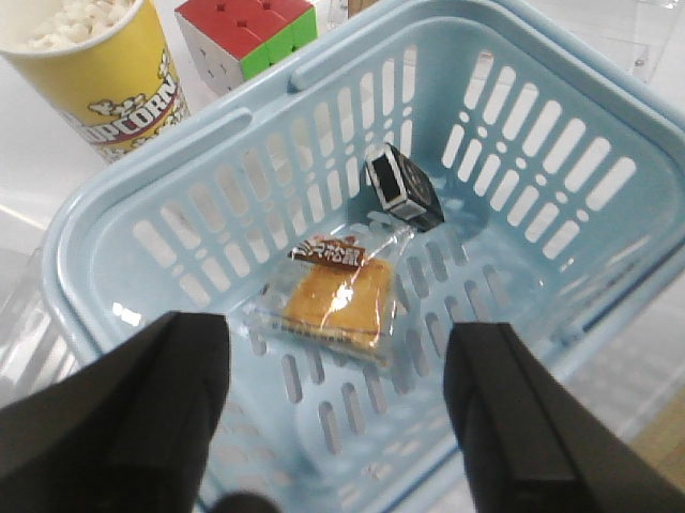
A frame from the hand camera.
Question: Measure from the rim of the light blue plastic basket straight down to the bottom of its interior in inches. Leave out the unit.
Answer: 7.2

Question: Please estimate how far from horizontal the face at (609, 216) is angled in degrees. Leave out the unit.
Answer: 86

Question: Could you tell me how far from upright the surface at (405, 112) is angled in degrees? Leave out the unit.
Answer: 4

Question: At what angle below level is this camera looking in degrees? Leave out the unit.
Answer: 67

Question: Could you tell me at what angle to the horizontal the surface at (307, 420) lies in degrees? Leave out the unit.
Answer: 2

